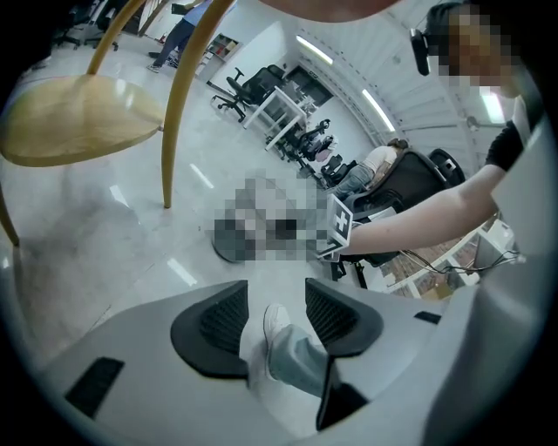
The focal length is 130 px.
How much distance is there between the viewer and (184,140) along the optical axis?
61.4 cm

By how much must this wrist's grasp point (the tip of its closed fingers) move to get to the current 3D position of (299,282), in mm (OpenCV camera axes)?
(117, 308, 584)

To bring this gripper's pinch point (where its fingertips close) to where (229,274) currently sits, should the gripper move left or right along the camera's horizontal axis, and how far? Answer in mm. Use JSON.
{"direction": "left", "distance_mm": 179}

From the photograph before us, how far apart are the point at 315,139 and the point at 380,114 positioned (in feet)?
5.835

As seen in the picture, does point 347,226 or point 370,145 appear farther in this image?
point 370,145

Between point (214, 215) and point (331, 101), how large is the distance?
5.467 metres

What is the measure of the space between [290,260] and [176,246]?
58.9 centimetres

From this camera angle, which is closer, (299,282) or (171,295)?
(171,295)

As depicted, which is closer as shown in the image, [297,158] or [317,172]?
[297,158]

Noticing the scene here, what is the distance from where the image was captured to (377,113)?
8.274 ft

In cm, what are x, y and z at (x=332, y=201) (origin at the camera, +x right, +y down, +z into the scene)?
(8.9, -2.8, 20.2)

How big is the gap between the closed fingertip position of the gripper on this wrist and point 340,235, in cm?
12.5

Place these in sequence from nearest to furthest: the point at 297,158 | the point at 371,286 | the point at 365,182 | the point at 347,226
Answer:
the point at 347,226 → the point at 365,182 → the point at 371,286 → the point at 297,158

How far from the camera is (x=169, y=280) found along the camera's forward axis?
284 mm

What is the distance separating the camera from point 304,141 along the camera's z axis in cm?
216.6

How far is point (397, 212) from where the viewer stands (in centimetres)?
57.2

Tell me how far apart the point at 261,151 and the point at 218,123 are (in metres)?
0.649

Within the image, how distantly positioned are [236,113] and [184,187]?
2353 millimetres

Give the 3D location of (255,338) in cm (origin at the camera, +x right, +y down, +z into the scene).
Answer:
(-7.3, 40.9, 35.4)

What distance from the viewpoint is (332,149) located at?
8.902 ft

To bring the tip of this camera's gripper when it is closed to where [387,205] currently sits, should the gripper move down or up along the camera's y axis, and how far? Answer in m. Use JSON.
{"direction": "up", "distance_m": 0.132}

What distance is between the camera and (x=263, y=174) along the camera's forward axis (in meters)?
1.178

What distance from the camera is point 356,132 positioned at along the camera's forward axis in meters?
3.691

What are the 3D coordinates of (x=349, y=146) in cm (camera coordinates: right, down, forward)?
(251.3, -253.2, 392.8)

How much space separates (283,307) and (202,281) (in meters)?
0.322

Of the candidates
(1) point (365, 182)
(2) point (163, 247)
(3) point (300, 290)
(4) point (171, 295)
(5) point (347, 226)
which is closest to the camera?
(5) point (347, 226)

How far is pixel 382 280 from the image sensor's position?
1535 mm
